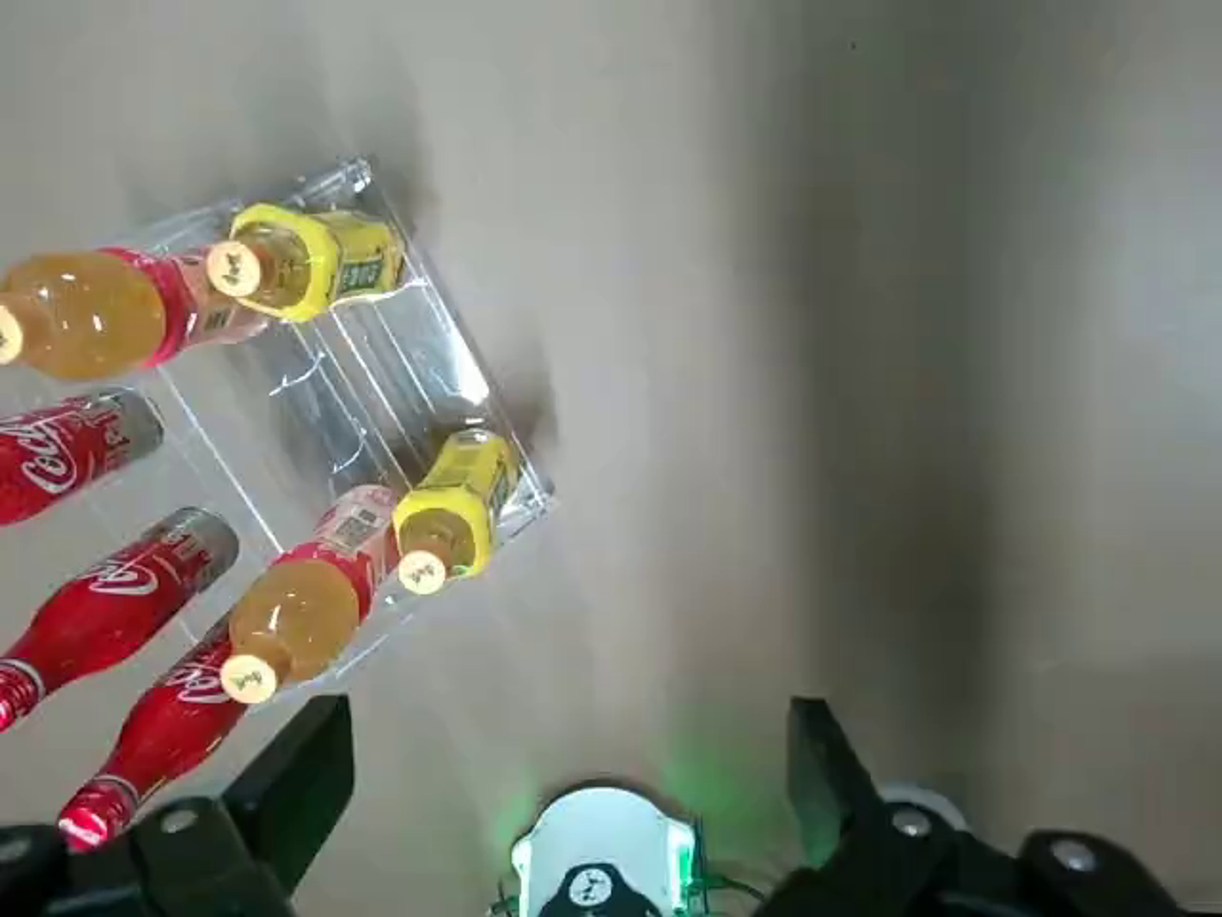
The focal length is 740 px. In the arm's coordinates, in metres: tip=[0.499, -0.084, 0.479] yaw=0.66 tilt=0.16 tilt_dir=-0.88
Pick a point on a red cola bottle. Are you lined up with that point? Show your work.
Red cola bottle: at (104, 612)
Where the gripper would land: (610, 368)
Gap right in the picture: about -0.264 m
Gap up in the picture: about -0.086 m
Picture right, in the arm's axes = (cos(yaw), sin(yaw)) = (cos(0.66), sin(0.66)) = (0.790, 0.613)
Picture up, in the arm's axes = (-sin(yaw), cos(yaw)) = (-0.613, 0.790)
Move = gap right * picture right + gap up * picture up = -0.264 * (0.790, 0.613) + (-0.086) * (-0.613, 0.790) = (-0.156, -0.230) m
Target = tip + move = (0.499, -0.084) + (-0.156, -0.230) = (0.343, -0.314) m
Length of the move = sqrt((-0.156)^2 + (-0.230)^2) = 0.278 m
Lined up (within 0.02 m)? 0.278 >= 0.02, so no
